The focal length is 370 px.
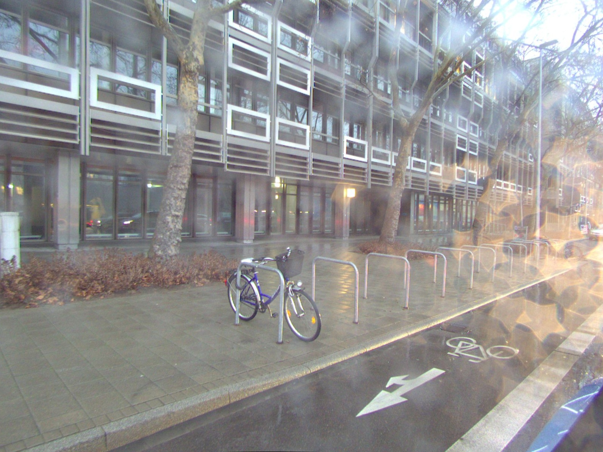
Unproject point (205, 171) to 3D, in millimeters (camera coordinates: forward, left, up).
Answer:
(17569, 4581, 2488)

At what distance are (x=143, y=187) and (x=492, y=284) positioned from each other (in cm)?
1367

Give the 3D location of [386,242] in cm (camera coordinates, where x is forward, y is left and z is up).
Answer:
(1532, -336, -62)

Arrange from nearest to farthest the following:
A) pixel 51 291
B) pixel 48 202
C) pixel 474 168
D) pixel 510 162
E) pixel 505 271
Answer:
pixel 51 291, pixel 505 271, pixel 48 202, pixel 474 168, pixel 510 162

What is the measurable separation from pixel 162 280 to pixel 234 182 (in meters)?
13.3

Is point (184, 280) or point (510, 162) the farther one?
point (510, 162)

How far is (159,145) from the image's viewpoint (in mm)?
12185

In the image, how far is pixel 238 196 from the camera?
17.0m

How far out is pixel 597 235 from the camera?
115 ft

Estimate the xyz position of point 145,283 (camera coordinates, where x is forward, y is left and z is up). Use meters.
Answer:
(7.00, 3.00, -1.07)

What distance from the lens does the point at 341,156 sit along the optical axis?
64.2 ft

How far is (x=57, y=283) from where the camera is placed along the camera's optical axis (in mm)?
5515

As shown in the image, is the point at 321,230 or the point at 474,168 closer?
the point at 321,230

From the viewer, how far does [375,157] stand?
21784 mm

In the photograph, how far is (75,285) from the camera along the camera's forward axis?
601 centimetres

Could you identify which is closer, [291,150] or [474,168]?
[291,150]

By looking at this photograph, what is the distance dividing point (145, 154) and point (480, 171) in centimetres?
3389

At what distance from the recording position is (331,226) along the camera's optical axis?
27989 mm

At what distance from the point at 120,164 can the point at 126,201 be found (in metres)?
12.3

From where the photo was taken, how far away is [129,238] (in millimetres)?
15604

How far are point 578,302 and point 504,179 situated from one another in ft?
117

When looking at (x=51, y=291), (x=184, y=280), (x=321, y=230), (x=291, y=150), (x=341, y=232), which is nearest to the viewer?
(x=51, y=291)

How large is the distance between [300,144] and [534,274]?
33.4ft
